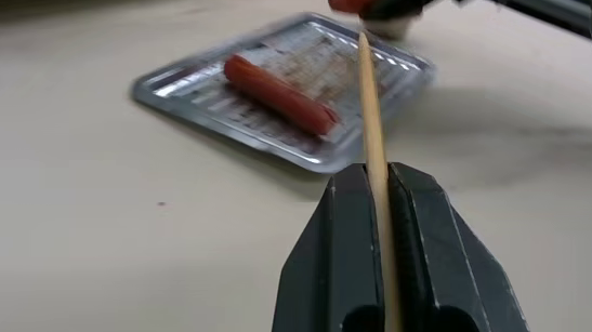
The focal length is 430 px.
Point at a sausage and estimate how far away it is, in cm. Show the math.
Pixel: (253, 80)
Endpoints: (272, 109), (287, 83)
Apparent size = √((287 − 272)² + (109 − 83)²) = 30 px
True size ≈ 1.8 cm
Depth = focal length × true size / apparent size = 430 × 1.8 / 30 = 25.8 cm
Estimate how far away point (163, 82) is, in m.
0.26
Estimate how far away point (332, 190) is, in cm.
7.8
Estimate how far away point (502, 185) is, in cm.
26.7
